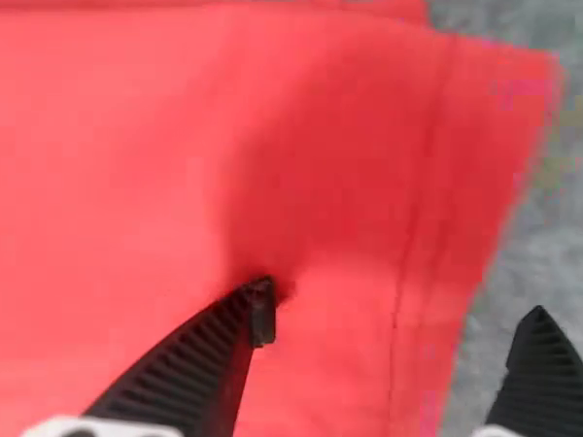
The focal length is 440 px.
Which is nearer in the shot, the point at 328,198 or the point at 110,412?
the point at 110,412

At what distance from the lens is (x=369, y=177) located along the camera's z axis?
0.424ft

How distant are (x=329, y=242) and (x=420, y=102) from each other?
0.160 feet

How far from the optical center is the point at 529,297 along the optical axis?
154 millimetres

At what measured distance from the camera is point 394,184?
130 mm

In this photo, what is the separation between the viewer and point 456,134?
123 millimetres

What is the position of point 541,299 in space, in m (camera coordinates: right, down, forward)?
(0.087, 0.028, 0.154)

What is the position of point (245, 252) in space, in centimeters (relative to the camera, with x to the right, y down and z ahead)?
(-1.5, 1.1, 13.9)

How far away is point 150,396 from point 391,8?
10.9 centimetres

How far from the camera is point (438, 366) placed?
0.166 m

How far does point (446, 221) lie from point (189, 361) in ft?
0.276

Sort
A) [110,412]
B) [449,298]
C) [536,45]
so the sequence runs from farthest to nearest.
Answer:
1. [449,298]
2. [536,45]
3. [110,412]

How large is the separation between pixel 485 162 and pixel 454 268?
0.035 metres

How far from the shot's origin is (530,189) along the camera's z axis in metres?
0.138

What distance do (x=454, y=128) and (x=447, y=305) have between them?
0.062 m

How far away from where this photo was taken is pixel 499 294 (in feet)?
0.506

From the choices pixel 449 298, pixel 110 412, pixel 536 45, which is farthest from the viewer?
pixel 449 298

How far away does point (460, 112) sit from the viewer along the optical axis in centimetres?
12.2

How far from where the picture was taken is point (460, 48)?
0.121 m

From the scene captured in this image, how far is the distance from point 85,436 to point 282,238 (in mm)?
79

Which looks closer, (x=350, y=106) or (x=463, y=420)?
(x=350, y=106)

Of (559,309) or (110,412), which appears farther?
(559,309)

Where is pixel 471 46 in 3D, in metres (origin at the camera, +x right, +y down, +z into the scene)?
(0.049, -0.047, 0.120)
